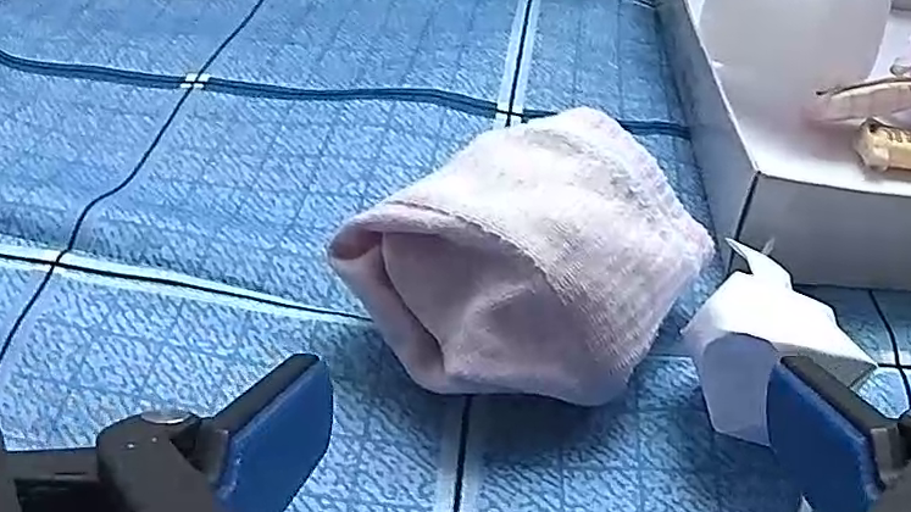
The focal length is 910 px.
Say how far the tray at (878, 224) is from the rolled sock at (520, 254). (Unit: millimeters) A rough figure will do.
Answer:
About 109 mm.
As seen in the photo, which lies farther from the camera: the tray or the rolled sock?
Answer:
The tray, it's more distant.
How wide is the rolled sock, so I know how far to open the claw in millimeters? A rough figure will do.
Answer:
That'd be about 77 mm.
